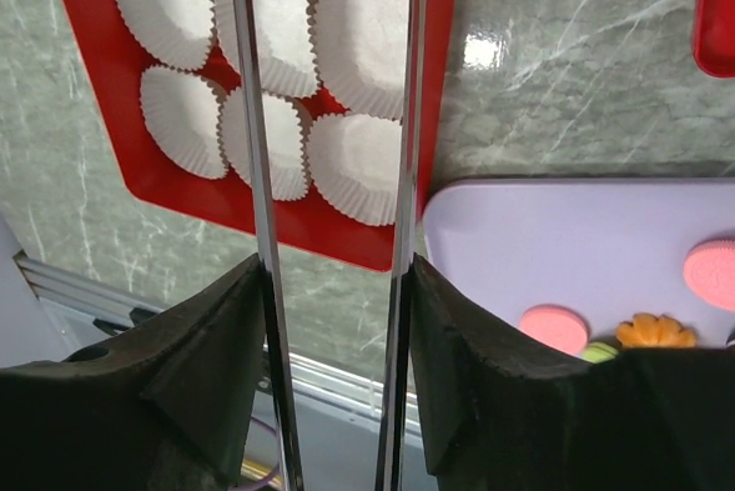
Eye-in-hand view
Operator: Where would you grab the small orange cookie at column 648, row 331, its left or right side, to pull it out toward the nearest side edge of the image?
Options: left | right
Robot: right
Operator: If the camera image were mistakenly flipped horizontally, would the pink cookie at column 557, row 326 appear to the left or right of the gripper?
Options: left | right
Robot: left
